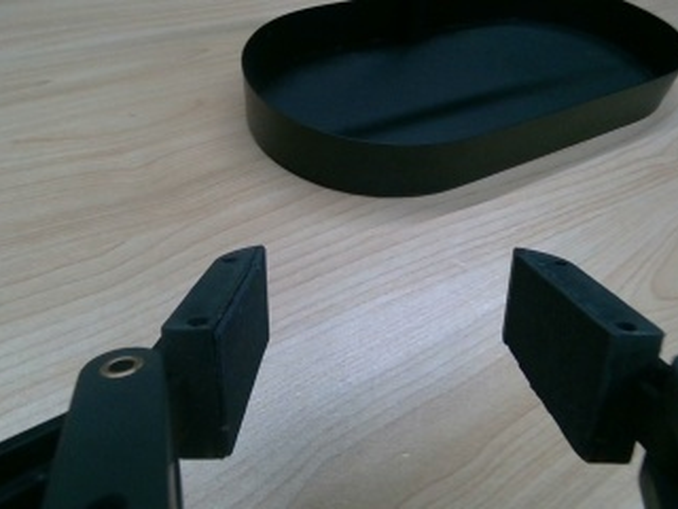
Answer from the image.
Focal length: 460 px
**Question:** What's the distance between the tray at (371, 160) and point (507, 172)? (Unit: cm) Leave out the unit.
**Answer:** 8.0

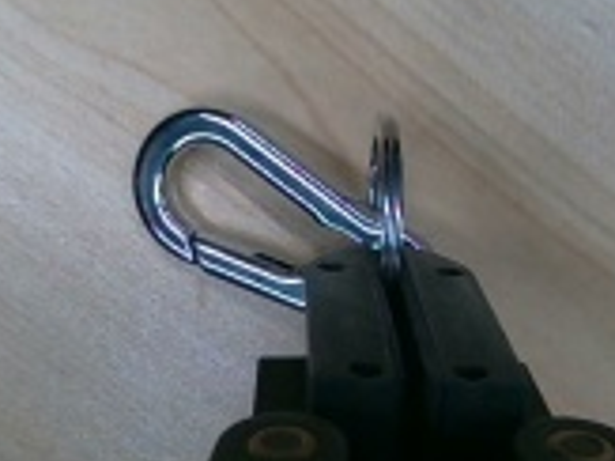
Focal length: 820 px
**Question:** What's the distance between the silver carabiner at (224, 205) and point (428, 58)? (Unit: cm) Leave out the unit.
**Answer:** 3.7

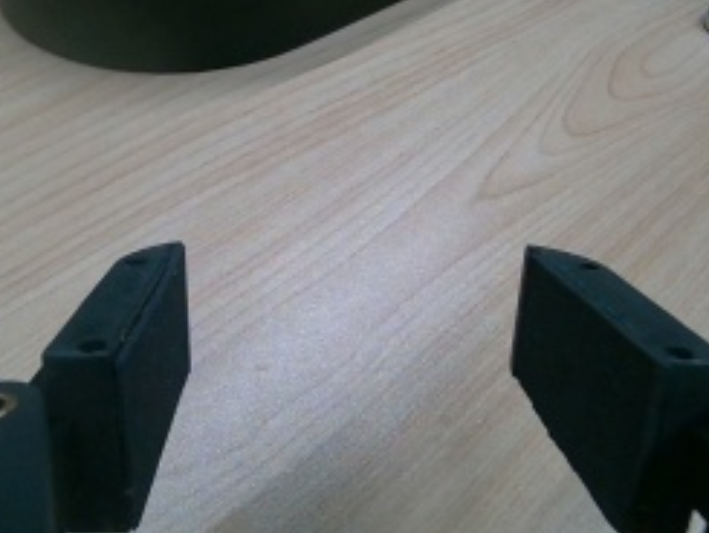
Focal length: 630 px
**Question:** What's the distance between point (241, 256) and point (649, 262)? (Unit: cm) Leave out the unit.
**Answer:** 10.9

